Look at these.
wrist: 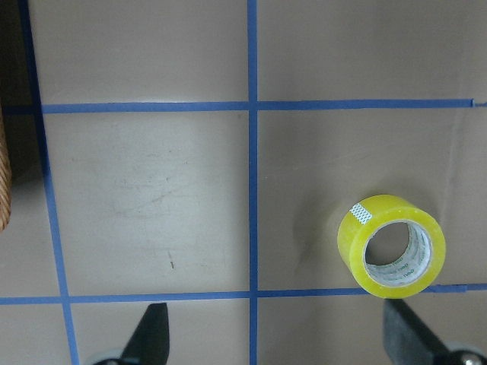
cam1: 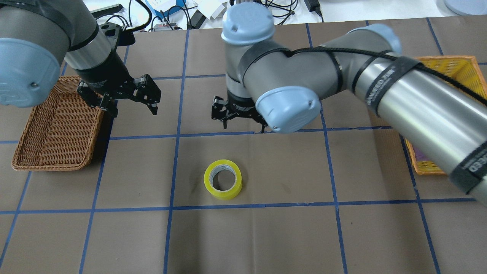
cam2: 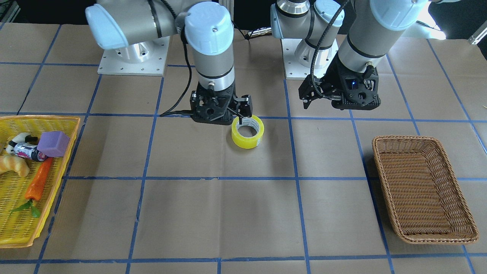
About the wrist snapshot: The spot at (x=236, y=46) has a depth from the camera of thirty-eight centimetres.
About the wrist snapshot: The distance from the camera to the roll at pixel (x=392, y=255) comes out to forty-five centimetres.
